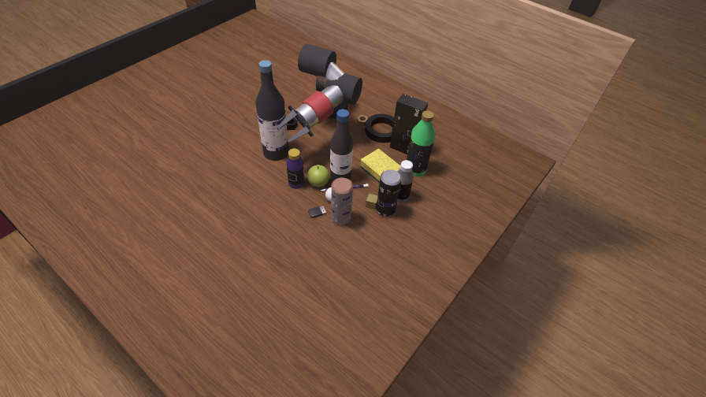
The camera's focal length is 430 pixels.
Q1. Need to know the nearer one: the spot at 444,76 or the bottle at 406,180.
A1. bottle at 406,180

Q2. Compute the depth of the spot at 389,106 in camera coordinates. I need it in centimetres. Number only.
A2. 146

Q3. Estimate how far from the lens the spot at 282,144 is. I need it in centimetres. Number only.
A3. 124

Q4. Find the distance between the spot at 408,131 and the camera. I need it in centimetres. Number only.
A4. 125

